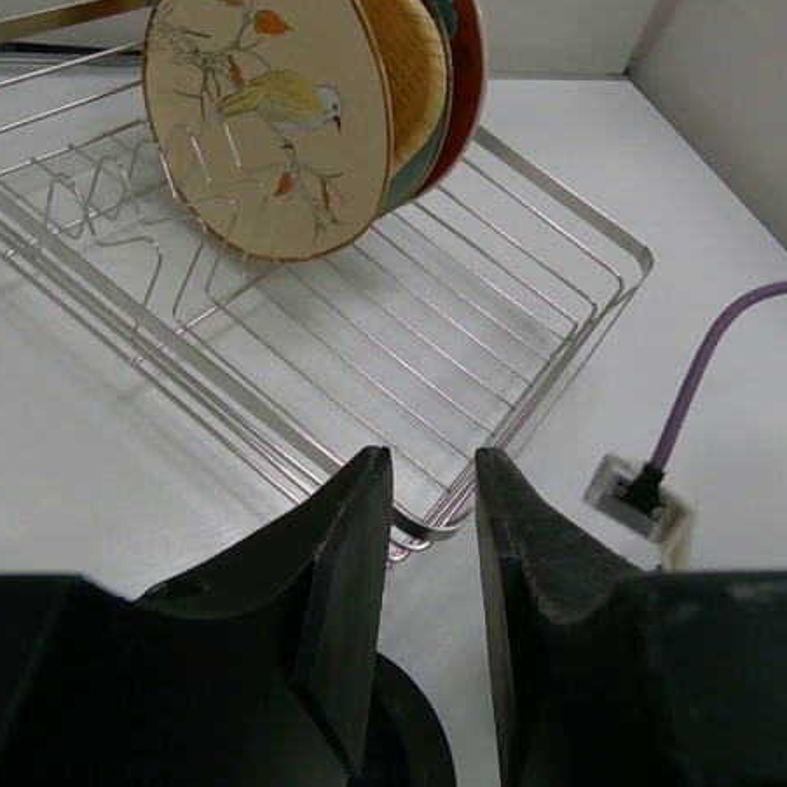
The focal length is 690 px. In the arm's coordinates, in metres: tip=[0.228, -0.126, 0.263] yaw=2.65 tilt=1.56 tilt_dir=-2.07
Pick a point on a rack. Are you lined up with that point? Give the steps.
Rack: pixel (430, 339)
Where the gripper would land if lowered vertically: (272, 716)
Offset right in the image ≈ 0.077 m
Offset up in the image ≈ 0.275 m
Image right, in the arm's axes = (cos(yaw), sin(yaw)) = (cos(2.65), sin(2.65)) = (-0.882, 0.472)
Image up, in the arm's axes = (-sin(yaw), cos(yaw)) = (-0.472, -0.882)
Move = offset right × image right + offset up × image up = 0.077 × (-0.882, 0.472) + 0.275 × (-0.472, -0.882) = (-0.198, -0.206) m
New position = tip + move = (0.228, -0.126) + (-0.198, -0.206) = (0.030, -0.332) m
Length of the move = √((-0.198)² + (-0.206)²) = 0.286 m
Lined up (within 0.02 m)? 0.286 ≥ 0.02, so no
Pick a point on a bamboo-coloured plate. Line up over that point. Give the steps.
Bamboo-coloured plate: pixel (264, 75)
Where the gripper would land if lowered vertically: (272, 716)
Offset right in the image ≈ -0.079 m
Offset up in the image ≈ 0.348 m
Image right, in the arm's axes = (cos(yaw), sin(yaw)) = (cos(2.65), sin(2.65)) = (-0.882, 0.472)
Image up, in the arm's axes = (-sin(yaw), cos(yaw)) = (-0.472, -0.882)
Move = offset right × image right + offset up × image up = -0.079 × (-0.882, 0.472) + 0.348 × (-0.472, -0.882) = (-0.095, -0.344) m
New position = tip + move = (0.228, -0.126) + (-0.095, -0.344) = (0.133, -0.470) m
Length of the move = √((-0.095)² + (-0.344)²) = 0.357 m
Lined up already (within 0.02 m)? 0.357 ≥ 0.02, so no
